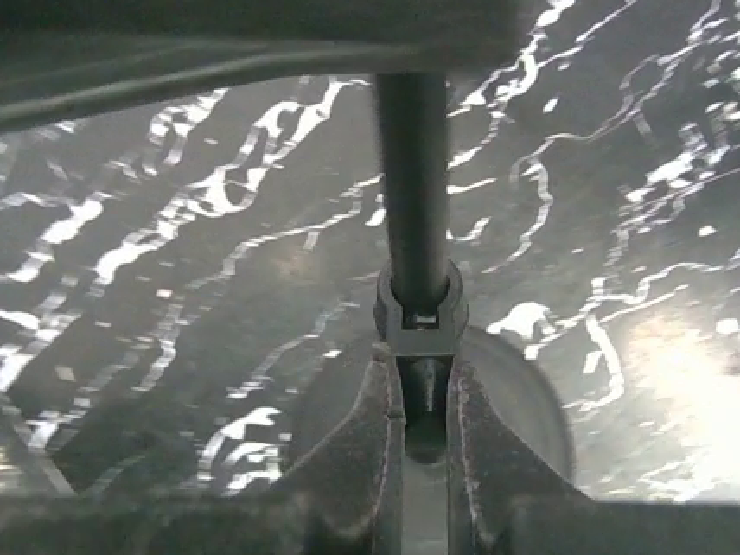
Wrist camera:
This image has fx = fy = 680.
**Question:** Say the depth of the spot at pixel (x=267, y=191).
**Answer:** 34.4 centimetres

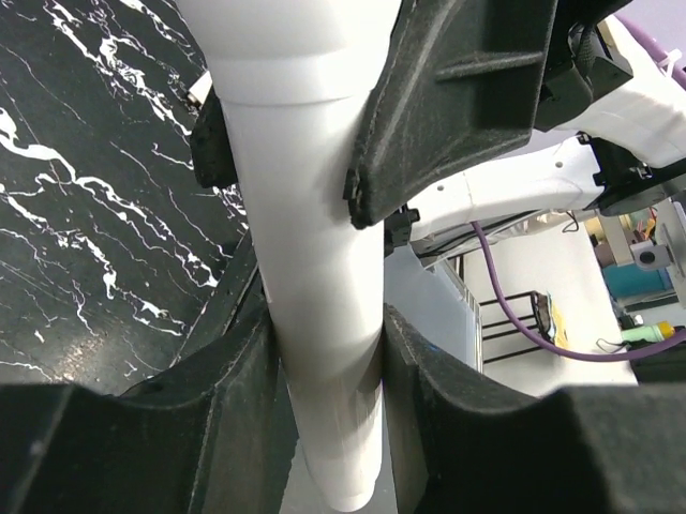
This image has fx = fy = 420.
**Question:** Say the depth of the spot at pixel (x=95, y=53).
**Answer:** 37.2 centimetres

